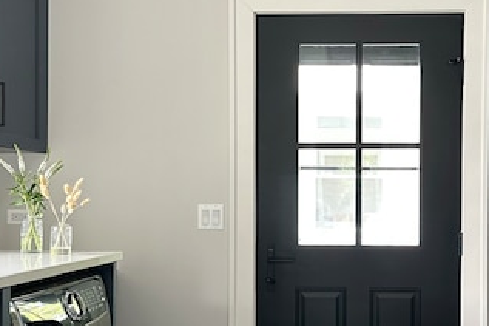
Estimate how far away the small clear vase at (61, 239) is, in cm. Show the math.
Edge pixels: (61, 224), (61, 254)
True span ≈ 10.7 cm
Span in the image = 254 - 224 = 30 px
Focal length ≈ 870 px
Distance from the camera = focal length × true span / span in the image = 870 × 10.7 / 30 = 310.3 cm
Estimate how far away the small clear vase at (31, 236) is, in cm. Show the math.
Edge pixels: (31, 216), (31, 252)
True span ≈ 12.9 cm
Span in the image = 252 - 216 = 36 px
Distance from the camera = focal length × true span / span in the image = 870 × 12.9 / 36 = 311.8 cm
